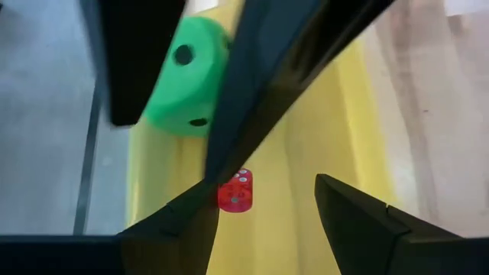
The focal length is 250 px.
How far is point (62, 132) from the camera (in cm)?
156.2
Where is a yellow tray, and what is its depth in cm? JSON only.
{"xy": [323, 140], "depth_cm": 22.3}
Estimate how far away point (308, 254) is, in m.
0.206
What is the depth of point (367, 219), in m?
0.069
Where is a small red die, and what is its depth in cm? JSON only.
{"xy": [234, 192], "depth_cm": 10.1}
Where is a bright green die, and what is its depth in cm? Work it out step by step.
Pixel: (179, 111)
Endpoints: (172, 132), (215, 22)
Span in the image = sqrt((215 - 172)**2 + (132 - 22)**2) = 118 px
True span ~ 9.9 cm
Distance = focal length * true span / span in the image = 250 * 9.9 / 118 = 21.0 cm
